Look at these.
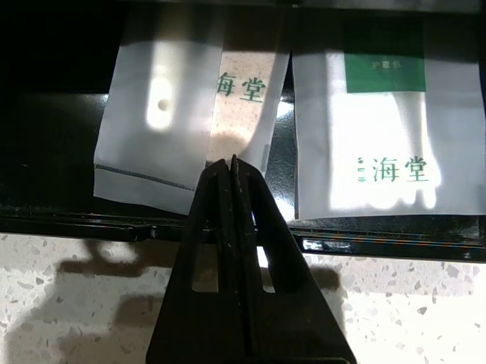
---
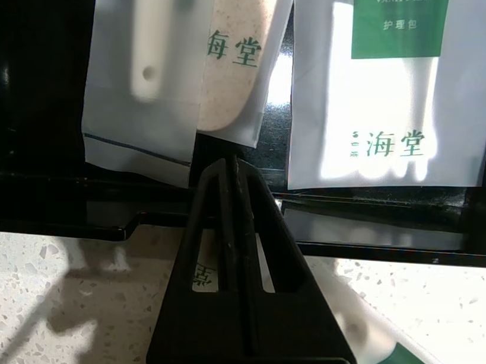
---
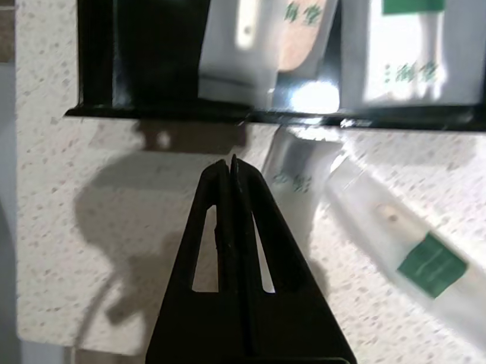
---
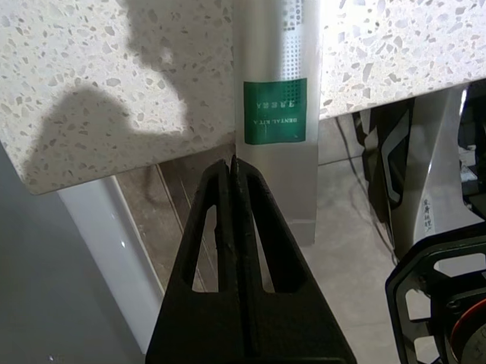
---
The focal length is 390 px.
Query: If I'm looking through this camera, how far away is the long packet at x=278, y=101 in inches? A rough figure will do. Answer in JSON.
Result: {"value_in": 7}
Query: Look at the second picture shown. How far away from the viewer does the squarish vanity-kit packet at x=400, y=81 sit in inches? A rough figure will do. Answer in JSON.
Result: {"value_in": 5}
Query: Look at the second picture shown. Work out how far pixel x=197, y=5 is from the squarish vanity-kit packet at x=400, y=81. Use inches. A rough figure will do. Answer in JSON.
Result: {"value_in": 3}
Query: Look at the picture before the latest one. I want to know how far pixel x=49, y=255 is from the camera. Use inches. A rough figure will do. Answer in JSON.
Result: {"value_in": 10}
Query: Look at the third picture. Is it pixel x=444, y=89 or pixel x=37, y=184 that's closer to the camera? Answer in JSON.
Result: {"value": "pixel x=444, y=89"}
